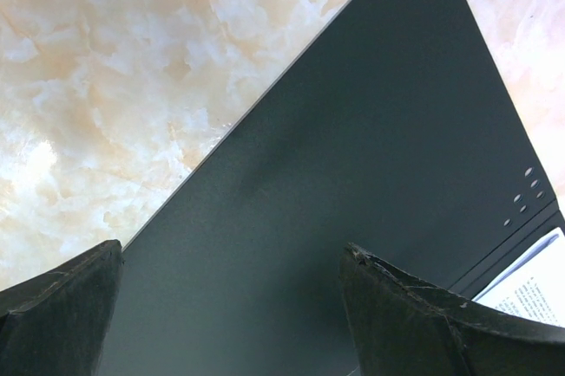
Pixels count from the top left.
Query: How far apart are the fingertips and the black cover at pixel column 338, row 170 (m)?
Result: about 0.105 m
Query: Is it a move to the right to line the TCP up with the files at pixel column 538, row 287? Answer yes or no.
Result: yes
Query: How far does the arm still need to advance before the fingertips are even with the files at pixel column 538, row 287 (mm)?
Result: about 82 mm
